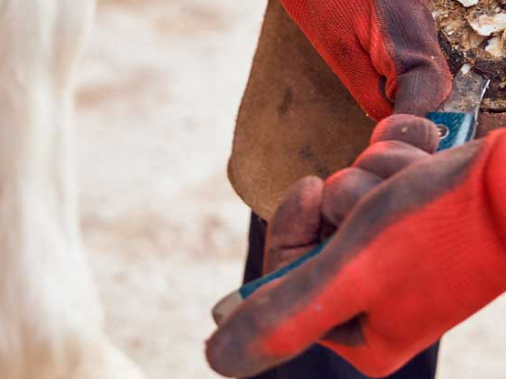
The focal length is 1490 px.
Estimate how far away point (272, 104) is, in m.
0.882
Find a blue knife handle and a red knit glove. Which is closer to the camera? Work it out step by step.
Blue knife handle: at (449, 138), depth ≈ 70.6 cm
Red knit glove: at (393, 257), depth ≈ 59.8 cm
Comparison: 59.8 < 70.6
Closer to the camera: red knit glove
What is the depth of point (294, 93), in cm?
87.4
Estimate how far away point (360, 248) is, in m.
0.598
